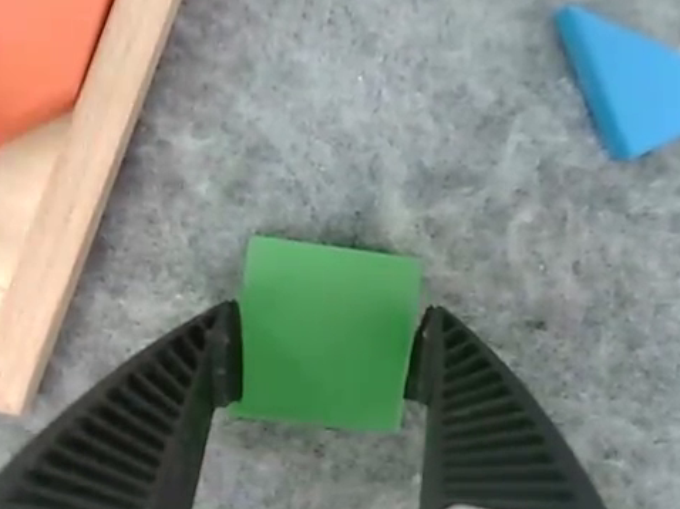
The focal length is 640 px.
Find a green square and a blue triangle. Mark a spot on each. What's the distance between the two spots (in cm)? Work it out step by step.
Green square: at (327, 329), depth: about 12.9 cm
Blue triangle: at (647, 87), depth: about 13.6 cm
Offset in the image plane: about 8.4 cm
Depth offset = 13.6 - 12.9 = 0.7 cm
Straight-line distance = sqrt(offset in the image plane^2 + depth offset^2) = sqrt(8.4^2 + 0.7^2) = 8.4 cm
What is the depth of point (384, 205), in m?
0.140
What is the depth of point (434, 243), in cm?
14.1
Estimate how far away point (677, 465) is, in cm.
14.6
